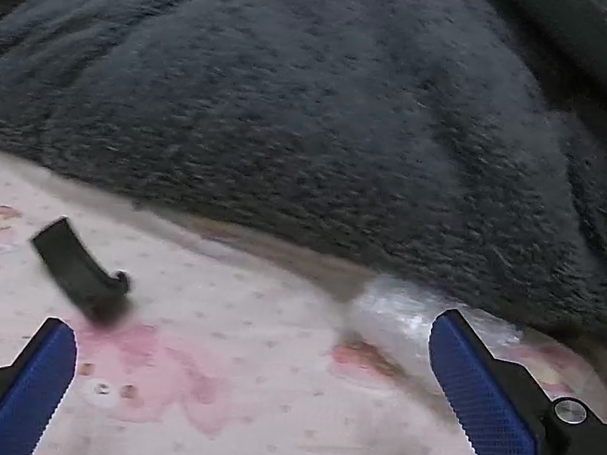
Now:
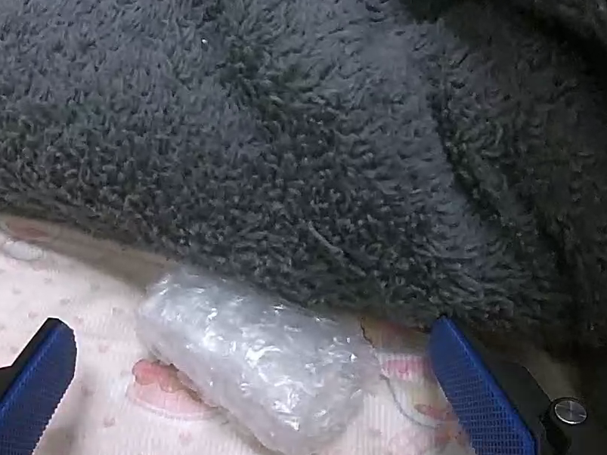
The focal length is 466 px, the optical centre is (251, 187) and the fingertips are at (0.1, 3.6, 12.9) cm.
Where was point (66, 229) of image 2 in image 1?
[258, 234]
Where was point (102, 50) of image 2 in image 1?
[343, 98]
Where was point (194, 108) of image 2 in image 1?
[419, 156]
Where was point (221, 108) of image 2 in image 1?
[438, 159]
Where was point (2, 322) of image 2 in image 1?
[200, 310]
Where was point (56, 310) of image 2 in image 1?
[251, 302]
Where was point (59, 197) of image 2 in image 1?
[286, 209]
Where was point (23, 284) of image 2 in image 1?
[214, 278]
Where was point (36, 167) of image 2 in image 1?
[277, 184]
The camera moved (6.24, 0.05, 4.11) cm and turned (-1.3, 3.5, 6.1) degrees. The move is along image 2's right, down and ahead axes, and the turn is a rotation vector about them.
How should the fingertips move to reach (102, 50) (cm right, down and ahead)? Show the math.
Same point in image 1: (343, 98)
Lens distortion: large, but it has little effect on this depth
Without the rotation = (343, 98) rotated by (1.3, -3.5, -6.1) degrees = (304, 80)
Disparity in x = 304 - 102 = 202 px
Pixels from centre = 304 - 251 = 53 px
Depth = (focal length × move right - pixels from centre × move ahead) / disparity = (466 × 6.24 - 53 × 4.11) / 202 = (2907.84 - 217.83) / 202 = 2690.01 / 202 = 13.3 cm
Right of the camera ≈ -4.6 cm
Down from the camera ≈ -4.2 cm
Offset = (right, down, depth) - fingertips = (-4.6, -4.2, 13.3) - (0.1, 3.6, 12.9) = (-4.7, -7.8, 0.4) cm
Is that point where the fingertips would close? no
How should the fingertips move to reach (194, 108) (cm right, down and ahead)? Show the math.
Same point in image 1: (419, 156)
Lens distortion: small
Without the rotation = (419, 156) rotated by (1.3, -3.5, -6.1) degrees = (383, 130)
Disparity in x = 383 - 194 = 189 px
Pixels from centre = 383 - 251 = 132 px
Depth = (focal length × move right - pixels from centre × move ahead) / disparity = (466 × 6.24 - 132 × 4.11) / 189 = (2907.84 - 542.52) / 189 = 2365.32 / 189 = 12.5 cm
Right of the camera = (x - centre x) × depth / focal length = (194 - 251) × 12.5 / 466 = -1.5 cm
Down from the camera = (y - centre y) × depth / focal length = (108 - 187) × 12.5 / 466 = -2.1 cm
Offset = (right, down, depth) - fingertips = (-1.5, -2.1, 12.5) - (0.1, 3.6, 12.9) = (-1.6, -5.7, -0.4) cm
Is that point where the fingertips would close? no
